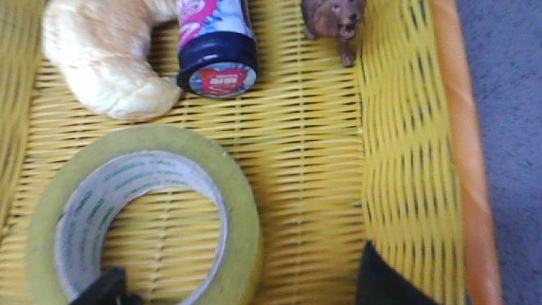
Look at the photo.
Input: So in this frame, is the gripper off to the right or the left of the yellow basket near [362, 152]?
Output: Left
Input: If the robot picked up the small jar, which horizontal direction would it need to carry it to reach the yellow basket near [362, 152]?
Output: Right
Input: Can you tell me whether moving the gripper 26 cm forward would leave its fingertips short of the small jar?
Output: No
